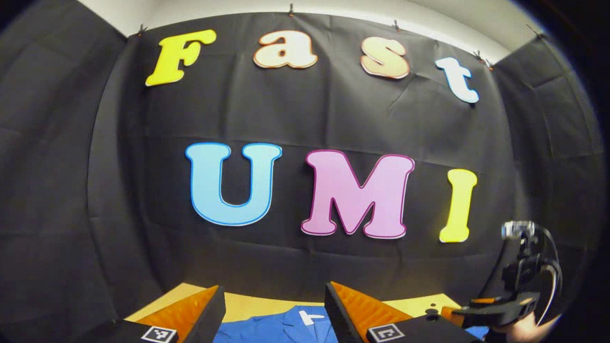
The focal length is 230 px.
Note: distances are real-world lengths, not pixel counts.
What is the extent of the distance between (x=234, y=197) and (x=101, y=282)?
2.474 feet

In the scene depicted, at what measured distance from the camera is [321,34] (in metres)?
0.724

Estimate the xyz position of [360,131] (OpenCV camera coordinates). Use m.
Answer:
(0.187, -0.151, 0.724)

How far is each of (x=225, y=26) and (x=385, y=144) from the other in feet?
2.716

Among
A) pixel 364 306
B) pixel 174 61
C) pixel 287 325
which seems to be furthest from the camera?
pixel 174 61

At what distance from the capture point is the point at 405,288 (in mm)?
711

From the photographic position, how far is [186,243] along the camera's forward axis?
705 mm

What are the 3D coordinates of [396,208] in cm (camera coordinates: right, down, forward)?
(31.1, 13.3, 70.4)

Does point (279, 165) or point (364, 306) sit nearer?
point (364, 306)

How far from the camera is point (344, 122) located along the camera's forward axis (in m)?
0.722

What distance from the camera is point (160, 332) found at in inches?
2.11

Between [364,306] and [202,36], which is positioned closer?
[364,306]

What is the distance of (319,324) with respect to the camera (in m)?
0.565

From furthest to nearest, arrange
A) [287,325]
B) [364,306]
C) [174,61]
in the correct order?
[174,61]
[287,325]
[364,306]

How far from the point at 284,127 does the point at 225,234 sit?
462 mm

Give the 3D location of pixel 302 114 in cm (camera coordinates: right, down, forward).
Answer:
(-0.3, -21.5, 72.2)

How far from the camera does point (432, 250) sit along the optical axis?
2.333ft

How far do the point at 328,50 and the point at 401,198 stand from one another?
2.128 ft

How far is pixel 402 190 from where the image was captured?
2.312 feet

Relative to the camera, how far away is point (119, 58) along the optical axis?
0.649 m

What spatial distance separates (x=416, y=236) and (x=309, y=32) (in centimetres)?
94.6

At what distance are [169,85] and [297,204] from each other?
0.713 meters

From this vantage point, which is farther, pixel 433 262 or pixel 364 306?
pixel 433 262
